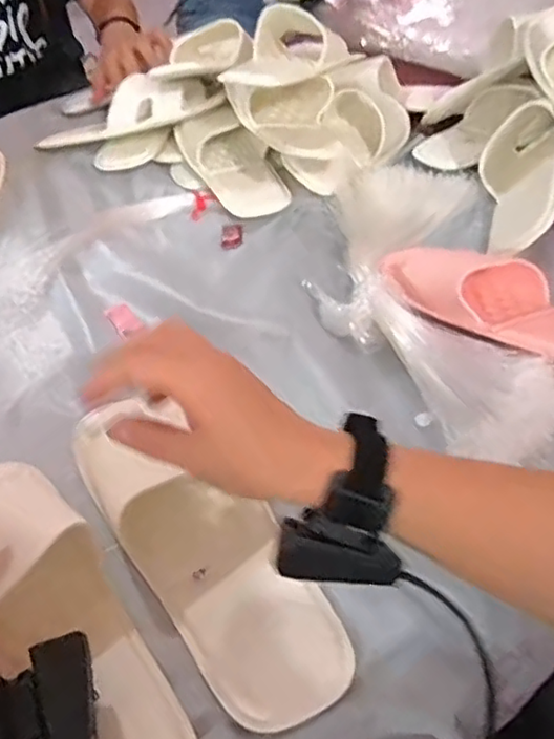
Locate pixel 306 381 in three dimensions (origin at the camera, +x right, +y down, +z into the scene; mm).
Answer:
(24, 9, 592)

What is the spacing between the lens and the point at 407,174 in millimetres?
776

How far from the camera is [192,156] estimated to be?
31.98 inches

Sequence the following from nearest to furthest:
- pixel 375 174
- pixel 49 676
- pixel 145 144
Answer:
pixel 49 676 → pixel 375 174 → pixel 145 144

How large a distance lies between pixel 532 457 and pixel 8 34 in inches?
42.40

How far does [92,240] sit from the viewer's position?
72.1 cm

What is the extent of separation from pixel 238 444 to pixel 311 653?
15.2 centimetres

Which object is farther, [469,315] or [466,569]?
[469,315]

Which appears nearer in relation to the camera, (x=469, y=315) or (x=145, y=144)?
(x=469, y=315)

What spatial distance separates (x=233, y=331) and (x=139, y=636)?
28.1 cm

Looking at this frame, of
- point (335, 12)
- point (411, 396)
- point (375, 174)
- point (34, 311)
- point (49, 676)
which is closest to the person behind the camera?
point (49, 676)

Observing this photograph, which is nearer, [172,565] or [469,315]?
[172,565]

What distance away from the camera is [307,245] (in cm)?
70.5

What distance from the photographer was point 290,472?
367mm

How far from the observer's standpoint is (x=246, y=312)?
624mm

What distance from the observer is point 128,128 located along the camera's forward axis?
2.665ft

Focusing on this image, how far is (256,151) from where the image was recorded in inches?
31.61

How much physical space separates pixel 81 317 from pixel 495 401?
1.234ft

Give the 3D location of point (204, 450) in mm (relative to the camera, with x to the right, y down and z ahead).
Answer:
(-41, 43, 366)

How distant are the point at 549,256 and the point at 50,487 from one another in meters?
0.517

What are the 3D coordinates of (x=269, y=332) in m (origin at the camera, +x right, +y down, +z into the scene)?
(-0.009, -0.035, 0.607)

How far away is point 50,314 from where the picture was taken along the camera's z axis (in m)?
0.641

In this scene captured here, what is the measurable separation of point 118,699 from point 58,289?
0.403m
